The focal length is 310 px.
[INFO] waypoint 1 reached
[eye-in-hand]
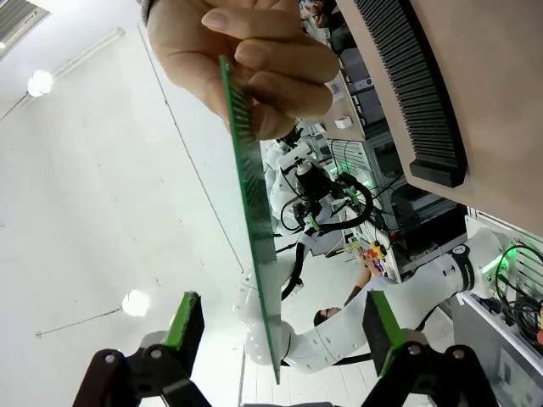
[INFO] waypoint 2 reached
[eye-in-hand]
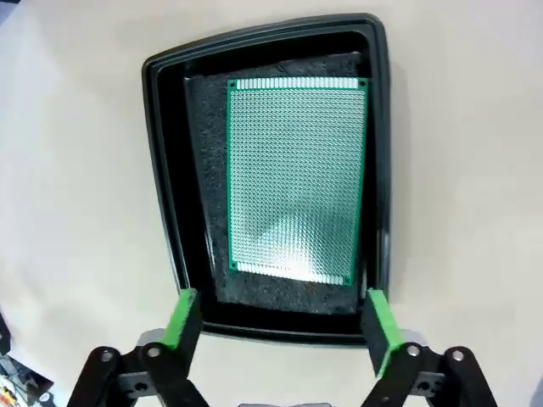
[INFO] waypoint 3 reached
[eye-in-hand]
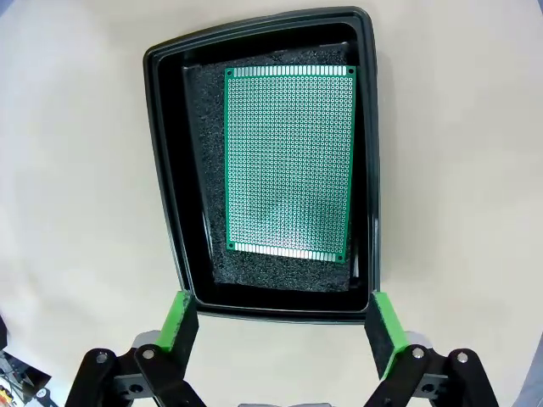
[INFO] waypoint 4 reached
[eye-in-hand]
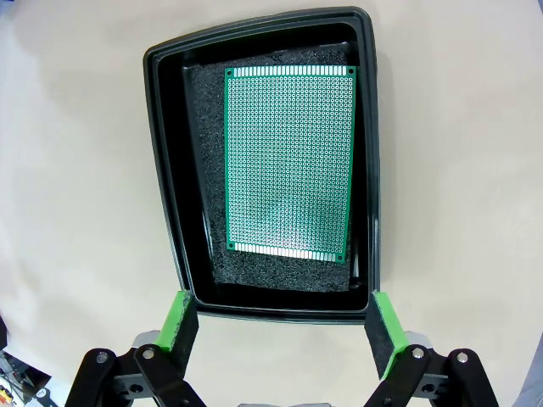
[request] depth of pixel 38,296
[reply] 1.1 ft.
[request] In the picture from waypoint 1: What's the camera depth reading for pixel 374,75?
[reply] 2.4 ft.
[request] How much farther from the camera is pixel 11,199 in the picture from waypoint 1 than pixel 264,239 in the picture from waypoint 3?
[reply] 12.0 ft.
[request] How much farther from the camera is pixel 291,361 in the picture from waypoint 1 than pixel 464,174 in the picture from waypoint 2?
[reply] 1.8 ft.
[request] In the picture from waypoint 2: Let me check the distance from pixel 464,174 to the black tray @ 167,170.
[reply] 0.6 ft.
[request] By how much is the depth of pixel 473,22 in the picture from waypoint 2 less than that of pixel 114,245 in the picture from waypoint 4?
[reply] 0.4 ft.
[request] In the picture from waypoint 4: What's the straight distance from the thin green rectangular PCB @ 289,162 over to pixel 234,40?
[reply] 0.3 ft.
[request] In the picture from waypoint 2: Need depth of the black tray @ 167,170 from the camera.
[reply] 0.6 ft.
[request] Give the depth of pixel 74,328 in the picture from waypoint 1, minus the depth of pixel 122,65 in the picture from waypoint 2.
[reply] 13.3 ft.
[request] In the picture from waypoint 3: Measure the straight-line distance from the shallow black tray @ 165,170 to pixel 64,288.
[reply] 0.8 ft.
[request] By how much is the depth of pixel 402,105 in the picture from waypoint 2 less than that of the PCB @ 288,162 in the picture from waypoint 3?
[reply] 0.1 ft.
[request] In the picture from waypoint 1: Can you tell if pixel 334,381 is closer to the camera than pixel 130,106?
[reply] Yes.
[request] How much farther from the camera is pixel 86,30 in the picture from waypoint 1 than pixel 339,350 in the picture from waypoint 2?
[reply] 12.7 ft.
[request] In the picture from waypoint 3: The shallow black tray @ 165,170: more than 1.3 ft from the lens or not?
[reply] No.
